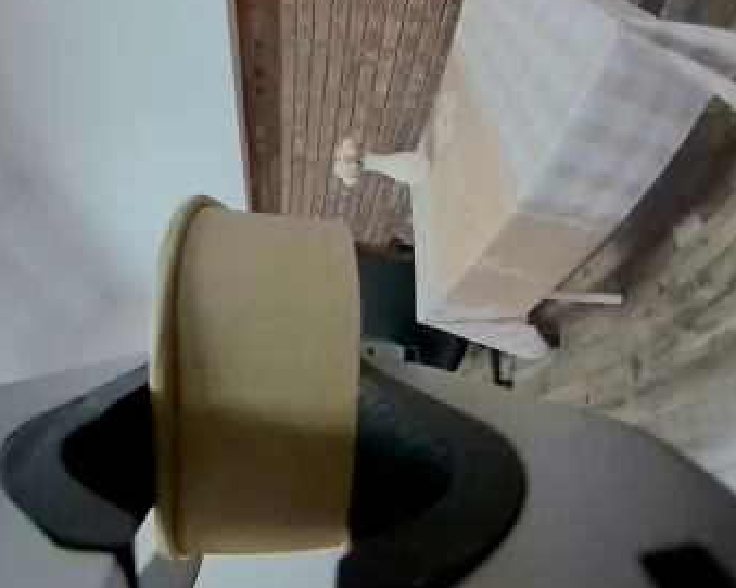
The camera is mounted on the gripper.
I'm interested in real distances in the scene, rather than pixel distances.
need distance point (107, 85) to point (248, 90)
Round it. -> Estimated: 60 cm.
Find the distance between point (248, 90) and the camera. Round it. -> It's about 104 cm away.
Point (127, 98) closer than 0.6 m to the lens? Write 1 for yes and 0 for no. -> 0
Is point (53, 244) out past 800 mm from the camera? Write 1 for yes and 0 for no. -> 1
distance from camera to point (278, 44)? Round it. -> The depth is 88 cm.
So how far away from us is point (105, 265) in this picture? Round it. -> Looks like 230 cm.
